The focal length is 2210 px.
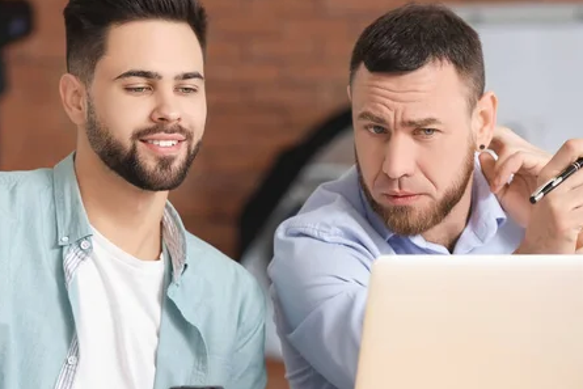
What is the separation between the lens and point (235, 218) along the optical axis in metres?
9.04

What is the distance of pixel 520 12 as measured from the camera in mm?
8650

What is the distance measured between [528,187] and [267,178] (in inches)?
178

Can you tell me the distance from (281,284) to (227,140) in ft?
16.6

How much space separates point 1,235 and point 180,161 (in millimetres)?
369

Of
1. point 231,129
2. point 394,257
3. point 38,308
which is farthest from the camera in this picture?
point 231,129

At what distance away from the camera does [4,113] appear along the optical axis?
9.20m

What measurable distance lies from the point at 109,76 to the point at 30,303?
49 centimetres

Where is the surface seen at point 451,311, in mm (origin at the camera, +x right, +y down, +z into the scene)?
(190, 139, 2632)

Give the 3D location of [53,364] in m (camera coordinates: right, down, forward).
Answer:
(-0.41, 0.29, 3.79)

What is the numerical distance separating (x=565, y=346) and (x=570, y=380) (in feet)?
0.17

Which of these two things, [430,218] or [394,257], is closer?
[394,257]

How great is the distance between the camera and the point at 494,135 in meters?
4.49

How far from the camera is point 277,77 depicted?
906cm

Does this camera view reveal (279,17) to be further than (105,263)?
Yes

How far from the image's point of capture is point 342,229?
4098 millimetres

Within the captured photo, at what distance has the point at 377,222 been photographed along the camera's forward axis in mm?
4192

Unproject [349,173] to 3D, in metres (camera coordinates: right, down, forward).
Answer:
(0.12, -0.04, 4.43)

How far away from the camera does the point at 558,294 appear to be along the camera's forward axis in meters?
2.67

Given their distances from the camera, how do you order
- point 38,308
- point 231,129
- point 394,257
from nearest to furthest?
point 394,257, point 38,308, point 231,129

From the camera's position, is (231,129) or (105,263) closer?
(105,263)

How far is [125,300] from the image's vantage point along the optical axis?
3959mm

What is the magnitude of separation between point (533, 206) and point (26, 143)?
17.2ft
